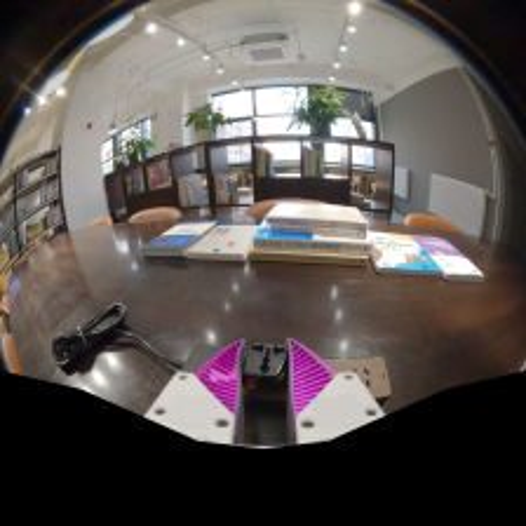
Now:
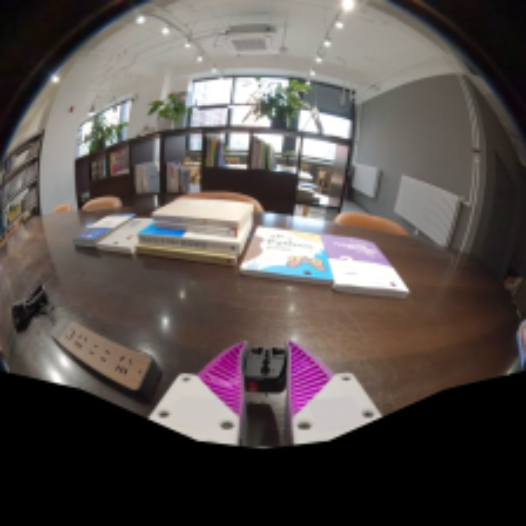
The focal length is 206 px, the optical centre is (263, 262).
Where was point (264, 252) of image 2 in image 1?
[383, 252]
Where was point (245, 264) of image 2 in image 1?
[378, 263]
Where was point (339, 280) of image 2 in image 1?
[446, 271]
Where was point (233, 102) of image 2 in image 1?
[257, 113]
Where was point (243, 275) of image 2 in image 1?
[380, 274]
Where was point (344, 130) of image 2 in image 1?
[368, 133]
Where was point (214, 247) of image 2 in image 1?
[347, 249]
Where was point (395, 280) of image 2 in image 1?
[473, 268]
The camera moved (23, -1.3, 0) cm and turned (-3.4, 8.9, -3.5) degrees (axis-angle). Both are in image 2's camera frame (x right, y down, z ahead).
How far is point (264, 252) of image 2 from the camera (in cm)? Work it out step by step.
Same point in image 1: (383, 252)
Lens distortion: too large to triangulate
Estimated depth ≈ 49.7 cm
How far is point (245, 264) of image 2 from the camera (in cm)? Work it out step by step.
Same point in image 1: (378, 263)
Lens distortion: too large to triangulate
Estimated depth ≈ 44.2 cm
